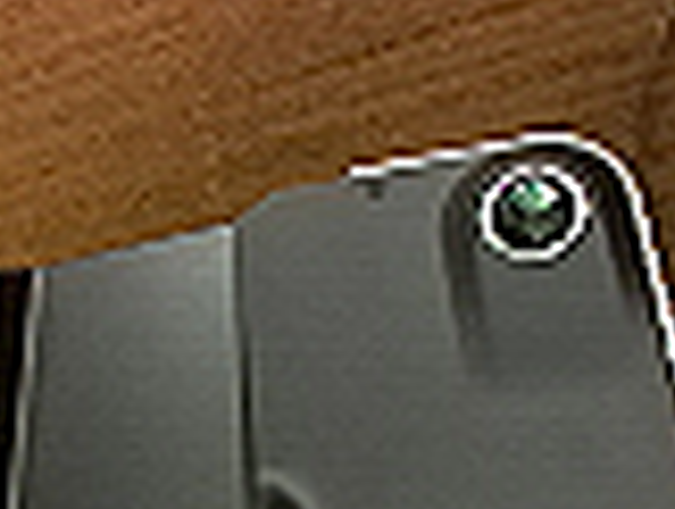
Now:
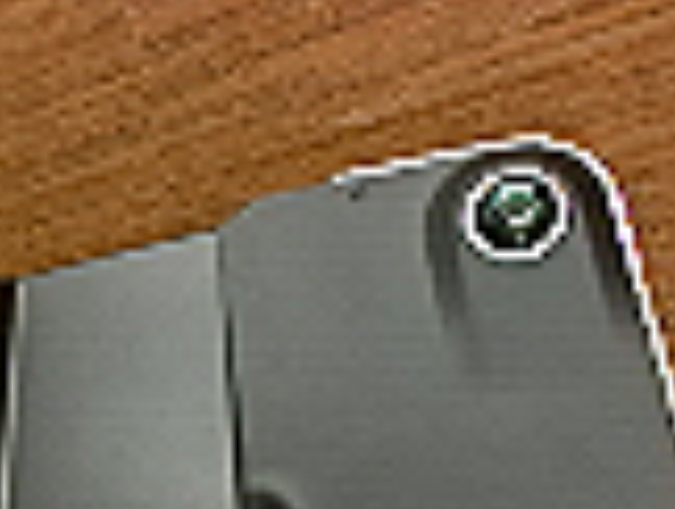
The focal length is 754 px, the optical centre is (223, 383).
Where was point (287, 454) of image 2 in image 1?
[297, 452]
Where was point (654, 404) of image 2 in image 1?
[670, 413]
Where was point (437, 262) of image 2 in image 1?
[453, 261]
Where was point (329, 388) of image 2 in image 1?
[341, 385]
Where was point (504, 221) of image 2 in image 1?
[521, 220]
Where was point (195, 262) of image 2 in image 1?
[212, 255]
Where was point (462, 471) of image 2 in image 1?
[473, 472]
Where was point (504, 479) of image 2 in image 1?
[514, 481]
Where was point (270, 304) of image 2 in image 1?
[285, 300]
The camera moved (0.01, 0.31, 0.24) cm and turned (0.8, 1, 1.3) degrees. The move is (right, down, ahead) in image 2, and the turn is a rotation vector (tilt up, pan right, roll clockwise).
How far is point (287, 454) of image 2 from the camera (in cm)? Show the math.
In image 1: (297, 452)
Lens distortion: small
Without the rotation = (297, 452) rotated by (-0.8, -1, -1.3) degrees = (285, 461)
Parallax in y = 461 - 454 = 7 px, too small to triangulate
Depth by eye ≈ 42.9 cm
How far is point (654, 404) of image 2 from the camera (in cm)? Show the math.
In image 1: (670, 413)
Lens distortion: small
Without the rotation = (670, 413) rotated by (-0.8, -1, -1.3) degrees = (653, 413)
Parallax in y = 413 - 404 = 9 px, too small to triangulate
Depth by eye ≈ 38.0 cm
